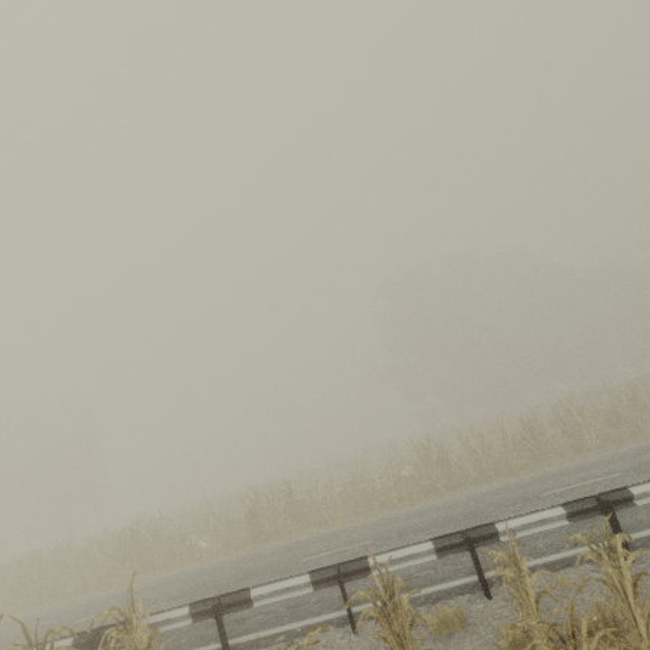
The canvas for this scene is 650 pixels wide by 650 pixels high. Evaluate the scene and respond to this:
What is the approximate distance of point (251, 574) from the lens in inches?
406

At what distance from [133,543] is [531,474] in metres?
14.7

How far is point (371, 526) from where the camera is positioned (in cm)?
1250

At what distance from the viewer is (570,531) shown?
8.02 m

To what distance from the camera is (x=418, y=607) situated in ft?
22.1

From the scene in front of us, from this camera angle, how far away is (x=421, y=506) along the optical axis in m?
13.8

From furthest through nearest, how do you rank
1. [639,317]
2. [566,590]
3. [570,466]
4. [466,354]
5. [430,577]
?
[639,317] > [466,354] > [570,466] > [430,577] > [566,590]

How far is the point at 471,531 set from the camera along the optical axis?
7.07 metres

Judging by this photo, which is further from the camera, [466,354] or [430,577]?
[466,354]

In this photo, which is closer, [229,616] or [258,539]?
[229,616]

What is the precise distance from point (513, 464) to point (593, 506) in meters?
9.52

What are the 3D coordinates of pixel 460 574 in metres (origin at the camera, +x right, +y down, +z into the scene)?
(2.17, 4.10, 7.35)

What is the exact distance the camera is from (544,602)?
6.11m

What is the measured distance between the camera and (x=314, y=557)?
34.2 ft

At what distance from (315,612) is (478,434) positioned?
12.1 metres

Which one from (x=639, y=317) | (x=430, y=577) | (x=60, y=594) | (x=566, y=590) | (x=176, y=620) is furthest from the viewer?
(x=639, y=317)

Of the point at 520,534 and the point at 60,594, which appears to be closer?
the point at 520,534

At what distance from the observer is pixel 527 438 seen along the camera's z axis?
17.8 m
